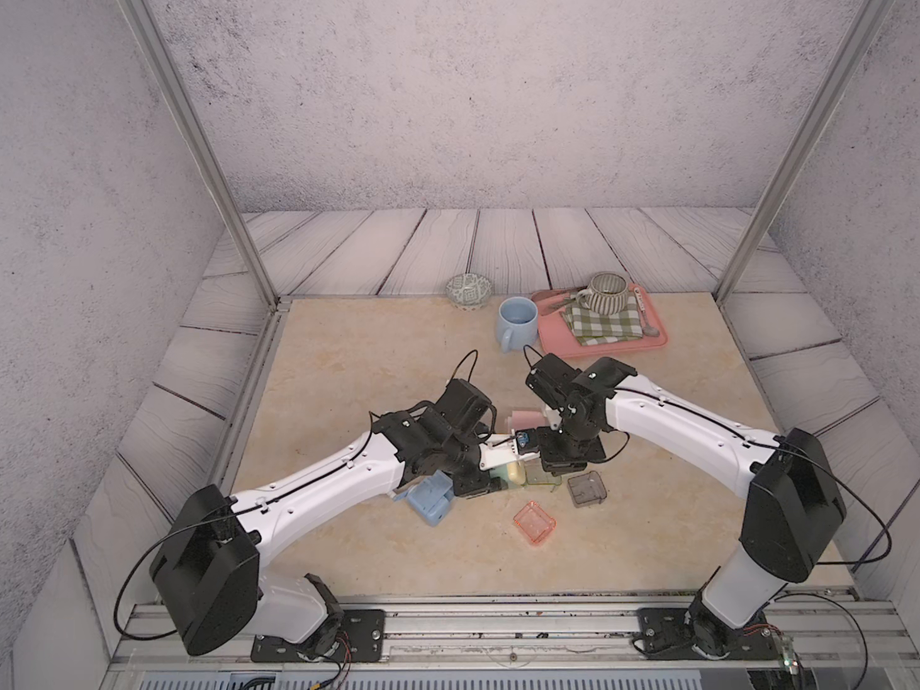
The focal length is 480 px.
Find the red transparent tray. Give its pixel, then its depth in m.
(531, 519), 0.870 m
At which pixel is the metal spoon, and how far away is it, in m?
(650, 332), 1.144 m
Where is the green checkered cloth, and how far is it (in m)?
(588, 328), 1.147 m
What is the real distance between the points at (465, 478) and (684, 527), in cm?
44.1
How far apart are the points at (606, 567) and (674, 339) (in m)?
0.565
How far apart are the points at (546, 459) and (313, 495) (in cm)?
37.1
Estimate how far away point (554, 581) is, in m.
0.810
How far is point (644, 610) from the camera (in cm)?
76.3
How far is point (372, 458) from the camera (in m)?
0.535
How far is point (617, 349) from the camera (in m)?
1.126
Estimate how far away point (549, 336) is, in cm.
114.5
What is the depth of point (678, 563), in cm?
81.8
